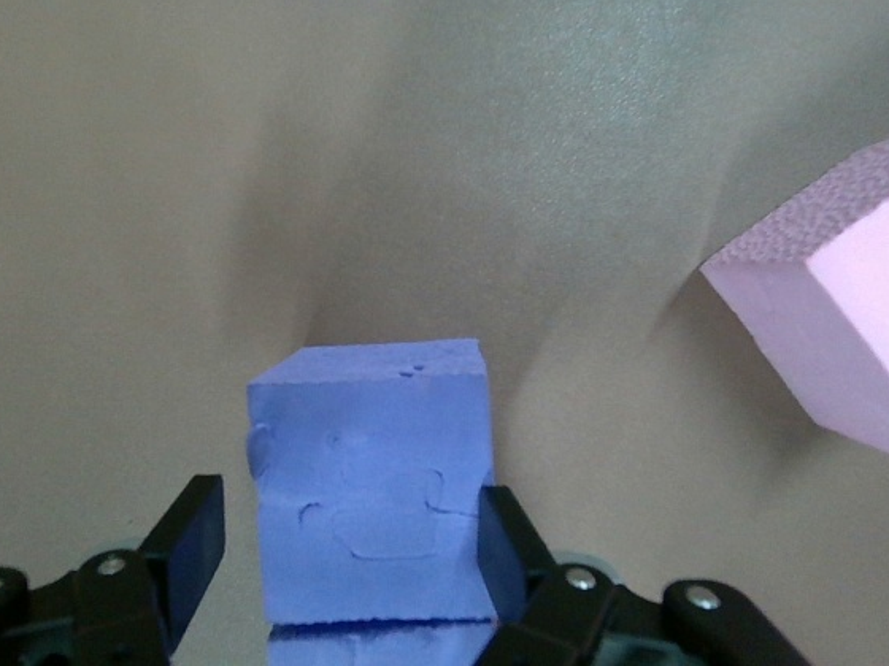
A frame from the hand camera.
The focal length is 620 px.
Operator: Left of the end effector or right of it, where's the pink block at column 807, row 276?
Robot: right
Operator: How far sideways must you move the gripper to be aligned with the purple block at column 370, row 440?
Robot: right by 0.5cm
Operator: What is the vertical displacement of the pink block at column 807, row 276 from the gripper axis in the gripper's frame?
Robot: up by 6.8cm
